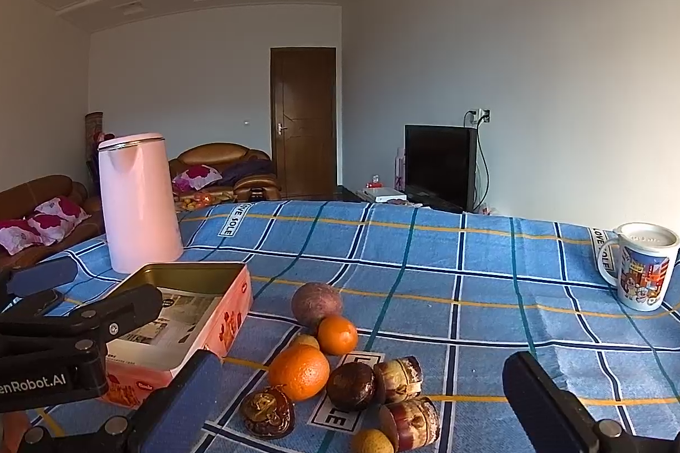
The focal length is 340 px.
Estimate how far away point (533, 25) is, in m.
1.152
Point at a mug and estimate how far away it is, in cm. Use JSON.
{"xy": [648, 247], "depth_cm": 30.4}
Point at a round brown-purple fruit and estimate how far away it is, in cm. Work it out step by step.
Location: (315, 302)
Edges: (295, 316), (335, 290)
Size in pixels = sqrt((335 - 295)^2 + (316 - 290)^2) = 48 px
Physical size: about 4.7 cm
Distance from the camera = focal length * physical size / size in pixels = 340 * 4.7 / 48 = 33.3 cm
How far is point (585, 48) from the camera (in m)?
0.944
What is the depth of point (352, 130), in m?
3.982
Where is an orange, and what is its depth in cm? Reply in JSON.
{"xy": [300, 370], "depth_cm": 22.9}
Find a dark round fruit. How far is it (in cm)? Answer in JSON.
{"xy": [349, 387], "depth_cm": 23.2}
